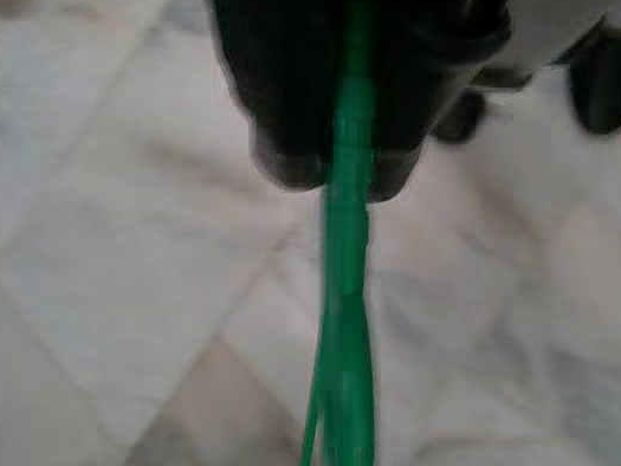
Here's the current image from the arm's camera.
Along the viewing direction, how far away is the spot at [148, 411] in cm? 65.9 cm
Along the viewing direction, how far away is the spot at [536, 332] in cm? 57.8 cm
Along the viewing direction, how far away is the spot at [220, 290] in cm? 63.0 cm
